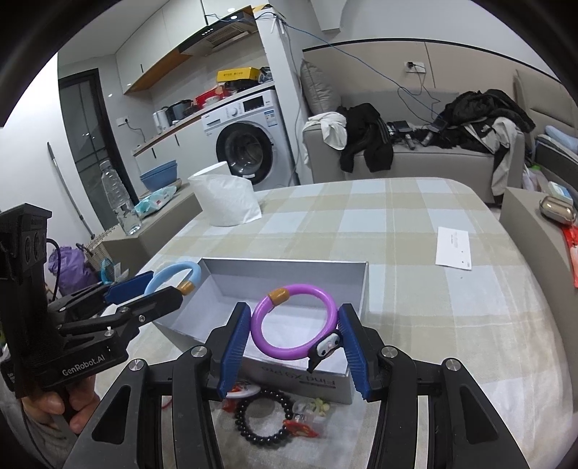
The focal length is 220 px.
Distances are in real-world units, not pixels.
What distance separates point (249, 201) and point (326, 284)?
0.313 metres

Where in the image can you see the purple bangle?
(267, 346)

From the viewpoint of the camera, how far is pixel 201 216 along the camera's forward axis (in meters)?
0.550

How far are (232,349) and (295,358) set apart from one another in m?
0.034

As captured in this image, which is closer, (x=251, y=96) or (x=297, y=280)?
(x=297, y=280)

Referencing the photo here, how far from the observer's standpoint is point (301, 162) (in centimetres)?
137.1

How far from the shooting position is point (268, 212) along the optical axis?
453 mm

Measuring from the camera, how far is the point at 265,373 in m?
0.137

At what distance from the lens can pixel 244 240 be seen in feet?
1.249

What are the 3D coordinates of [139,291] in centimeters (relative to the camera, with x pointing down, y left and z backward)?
(3.8, 14.6, -16.9)

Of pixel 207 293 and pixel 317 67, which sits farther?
pixel 317 67

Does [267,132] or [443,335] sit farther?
[267,132]

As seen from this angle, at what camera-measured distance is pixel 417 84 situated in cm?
114.6

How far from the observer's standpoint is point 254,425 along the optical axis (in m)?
0.134

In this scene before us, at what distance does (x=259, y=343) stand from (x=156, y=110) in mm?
2964

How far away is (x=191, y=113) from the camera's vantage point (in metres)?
1.456

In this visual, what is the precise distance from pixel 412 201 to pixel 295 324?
304 mm

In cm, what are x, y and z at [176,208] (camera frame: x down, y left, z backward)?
(-12.0, 33.5, -55.6)
